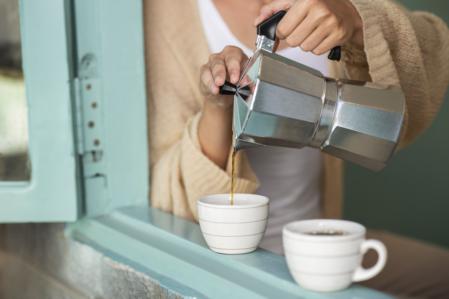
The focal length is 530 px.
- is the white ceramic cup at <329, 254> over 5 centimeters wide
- Yes
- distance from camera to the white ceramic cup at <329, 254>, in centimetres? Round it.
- 56 centimeters
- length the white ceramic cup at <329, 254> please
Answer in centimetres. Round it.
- 11 centimeters
